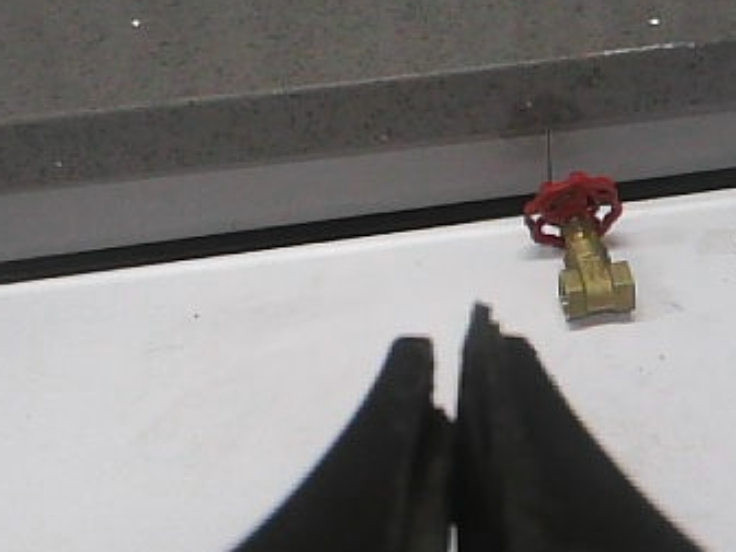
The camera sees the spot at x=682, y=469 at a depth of 44.1 cm.
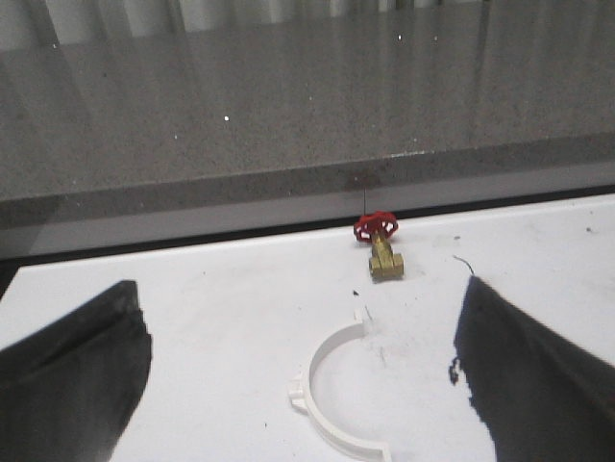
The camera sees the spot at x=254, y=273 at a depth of 52.7 cm.
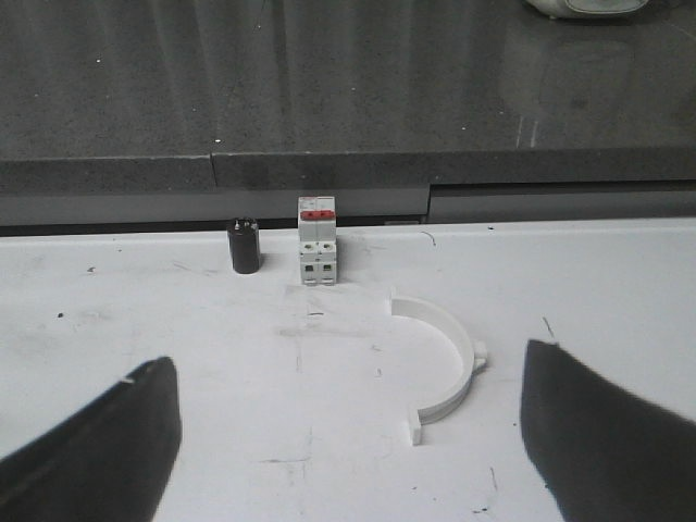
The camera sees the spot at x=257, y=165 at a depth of 53.4 cm.
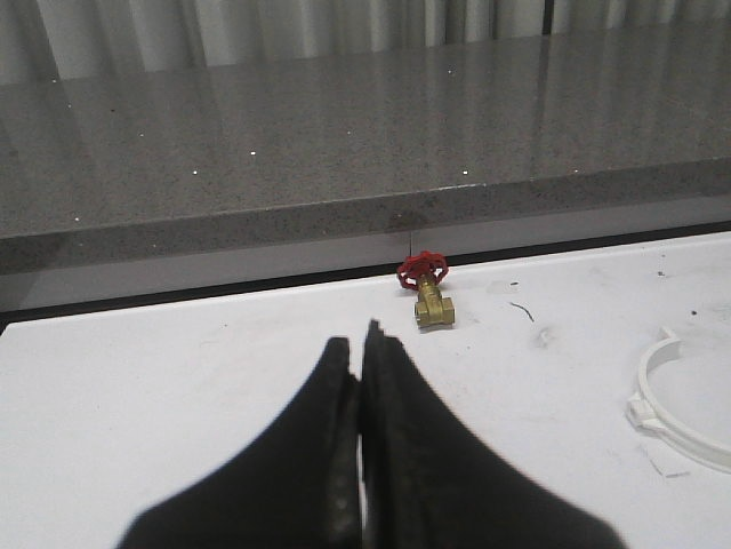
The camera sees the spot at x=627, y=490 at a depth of 37.2 cm.
